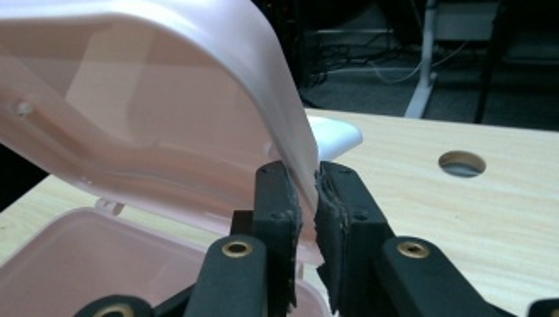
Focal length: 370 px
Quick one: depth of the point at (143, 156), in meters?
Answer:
0.213 meters
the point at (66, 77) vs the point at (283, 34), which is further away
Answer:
the point at (283, 34)
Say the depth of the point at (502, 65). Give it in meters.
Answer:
1.107 meters
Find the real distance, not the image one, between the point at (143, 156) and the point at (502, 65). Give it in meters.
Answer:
1.192 meters
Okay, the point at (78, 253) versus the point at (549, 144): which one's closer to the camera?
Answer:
the point at (78, 253)
